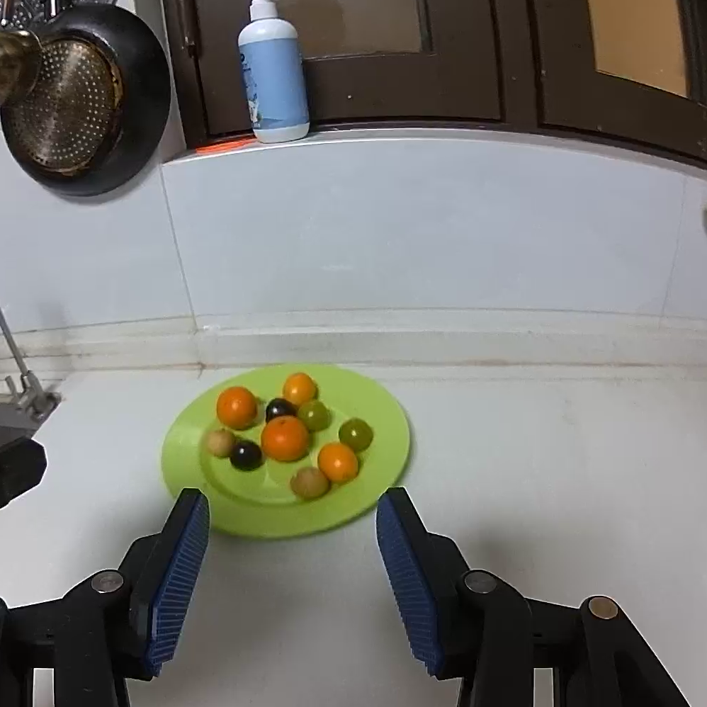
Swiping on a touchscreen showing this image from the green tomato at pixel [355, 432] straight over to the faucet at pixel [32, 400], would the swipe go right or left?
(a) left
(b) right
(a)
Suppose the faucet gets towed away from the dark round fruit at pixel [249, 455]. Which side of the faucet is at the front, left or right?
(a) left
(b) right
(a)
